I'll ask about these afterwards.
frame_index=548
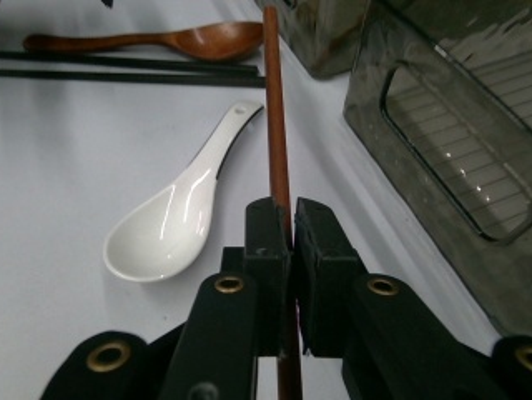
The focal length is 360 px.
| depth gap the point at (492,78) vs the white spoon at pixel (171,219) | 6.2 centimetres. |
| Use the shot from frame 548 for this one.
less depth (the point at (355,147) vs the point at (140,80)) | The point at (355,147). |
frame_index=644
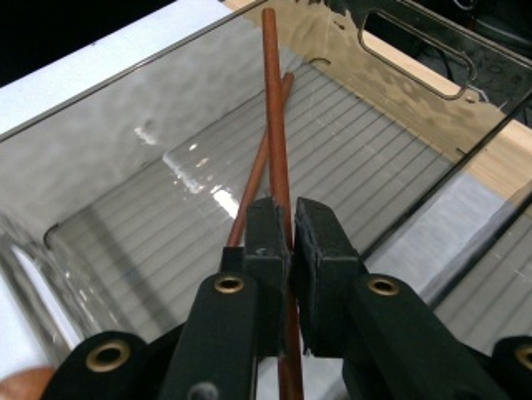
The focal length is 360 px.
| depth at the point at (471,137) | 24.5 centimetres. |
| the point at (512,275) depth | 21.4 centimetres. |
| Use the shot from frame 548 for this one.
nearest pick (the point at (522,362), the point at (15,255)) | The point at (522,362). |
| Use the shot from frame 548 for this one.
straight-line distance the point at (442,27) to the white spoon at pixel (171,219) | 17.9 centimetres. |
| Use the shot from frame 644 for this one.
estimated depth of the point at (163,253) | 21.7 centimetres. |
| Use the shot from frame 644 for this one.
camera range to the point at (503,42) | 136.6 centimetres. |
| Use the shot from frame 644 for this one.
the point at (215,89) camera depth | 24.7 centimetres. |
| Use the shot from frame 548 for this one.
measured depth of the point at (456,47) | 22.1 centimetres. |
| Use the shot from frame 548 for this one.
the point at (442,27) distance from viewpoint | 20.2 centimetres. |
